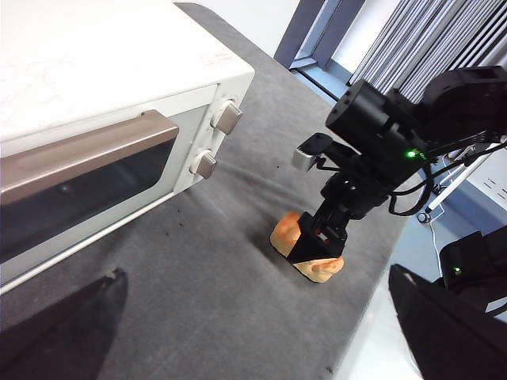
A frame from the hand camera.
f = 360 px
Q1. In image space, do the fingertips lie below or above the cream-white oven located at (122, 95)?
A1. Below.

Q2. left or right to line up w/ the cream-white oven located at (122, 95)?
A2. Left.

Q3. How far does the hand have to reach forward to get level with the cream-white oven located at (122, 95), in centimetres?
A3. 15.8 cm.

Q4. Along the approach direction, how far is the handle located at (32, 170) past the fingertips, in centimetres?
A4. 8.4 cm.

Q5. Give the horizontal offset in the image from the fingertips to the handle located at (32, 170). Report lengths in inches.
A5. Left 4.9 in.

